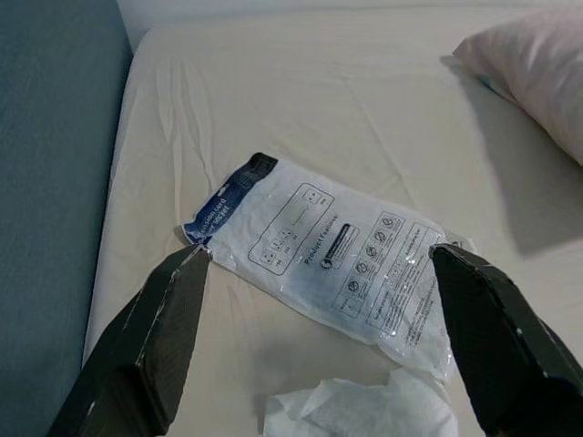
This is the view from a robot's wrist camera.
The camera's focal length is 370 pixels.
### Report the depth value at the surface at column 397, row 81. (Unit: meters) Reply in plain English.
About 0.637 m.

### Estimate depth: the surface at column 455, row 128. (Unit: meters) Reply in plain English.
Maybe 0.559 m.

### How far into the scene is the surface at column 106, row 281, counting from the camera? (Unit: meters) Reply in plain English.
0.420 m from the camera.

### Is the separation between the surface at column 289, row 289 and the camera under 0.2 m? Reply YES or NO.
NO

### The surface at column 461, row 113 — depth? (Unit: meters) Reply in plain English.
It's 0.580 m away.

